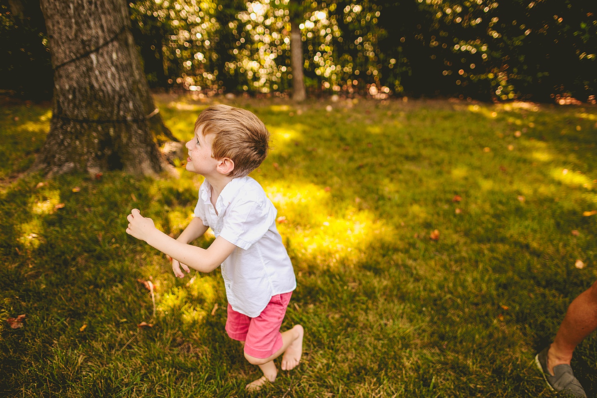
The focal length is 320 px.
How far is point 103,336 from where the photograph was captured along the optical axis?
2076mm

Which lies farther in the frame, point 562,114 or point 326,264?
point 562,114

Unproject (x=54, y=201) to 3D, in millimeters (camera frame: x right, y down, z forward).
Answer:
(-2248, 21, 2990)

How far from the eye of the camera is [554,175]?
420cm

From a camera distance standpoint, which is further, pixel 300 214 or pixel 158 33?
pixel 158 33

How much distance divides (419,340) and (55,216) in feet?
10.2

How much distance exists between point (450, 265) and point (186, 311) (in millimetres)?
2160

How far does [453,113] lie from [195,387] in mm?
6239

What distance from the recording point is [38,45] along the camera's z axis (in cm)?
297

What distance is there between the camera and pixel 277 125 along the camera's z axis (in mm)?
5234

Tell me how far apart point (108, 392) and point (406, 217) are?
280 centimetres

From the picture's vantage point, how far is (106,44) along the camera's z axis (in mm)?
3008

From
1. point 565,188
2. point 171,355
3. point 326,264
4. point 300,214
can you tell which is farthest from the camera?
point 565,188

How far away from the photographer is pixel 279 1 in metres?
5.81

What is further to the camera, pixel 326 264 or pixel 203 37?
pixel 203 37

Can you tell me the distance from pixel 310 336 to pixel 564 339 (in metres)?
1.52

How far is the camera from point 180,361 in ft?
6.54

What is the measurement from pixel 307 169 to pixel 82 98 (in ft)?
7.99

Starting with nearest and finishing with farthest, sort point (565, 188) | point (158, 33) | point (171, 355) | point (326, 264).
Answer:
1. point (171, 355)
2. point (326, 264)
3. point (565, 188)
4. point (158, 33)

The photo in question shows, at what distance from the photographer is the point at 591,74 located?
2.96 m

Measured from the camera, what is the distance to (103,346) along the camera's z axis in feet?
6.70

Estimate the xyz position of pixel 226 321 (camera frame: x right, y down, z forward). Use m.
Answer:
(-0.51, 0.86, 2.27)

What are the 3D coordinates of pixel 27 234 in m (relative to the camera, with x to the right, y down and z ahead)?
(-2.20, 0.29, 2.63)
